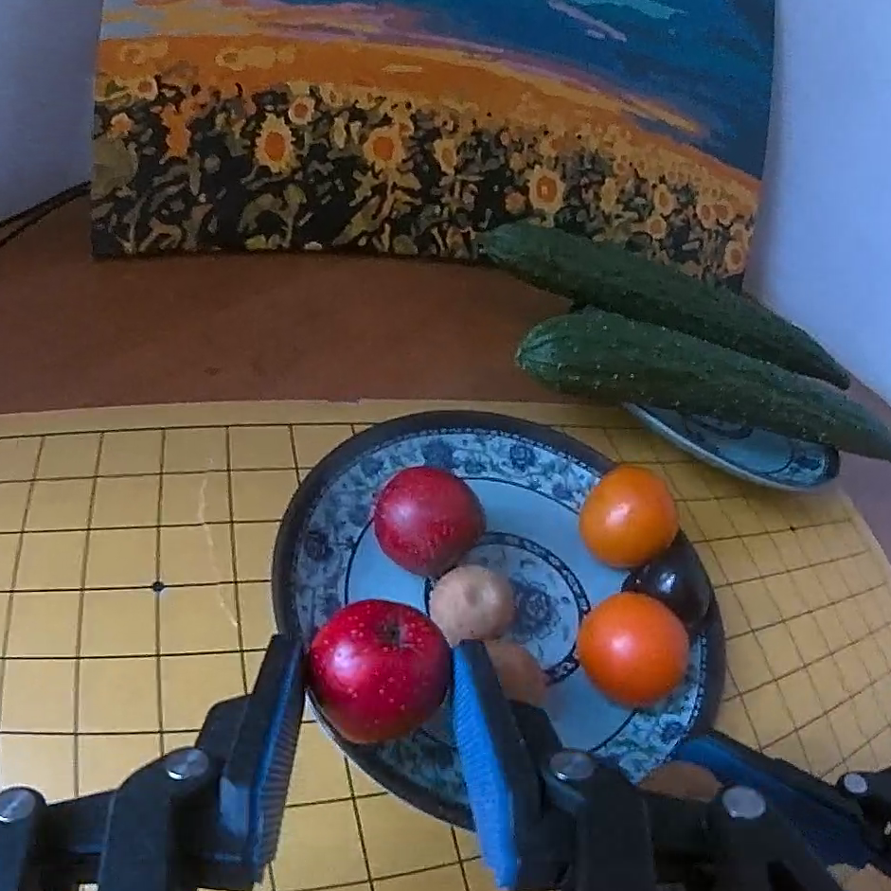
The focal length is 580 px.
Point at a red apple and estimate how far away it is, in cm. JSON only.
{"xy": [383, 668], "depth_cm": 10.8}
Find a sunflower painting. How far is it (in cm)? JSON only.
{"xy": [403, 56], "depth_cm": 25.6}
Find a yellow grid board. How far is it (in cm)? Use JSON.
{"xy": [82, 586], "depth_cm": 15.6}
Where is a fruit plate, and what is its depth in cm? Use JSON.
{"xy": [529, 475], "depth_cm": 21.0}
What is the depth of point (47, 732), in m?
0.127
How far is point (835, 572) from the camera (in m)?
0.220
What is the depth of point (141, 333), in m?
0.244
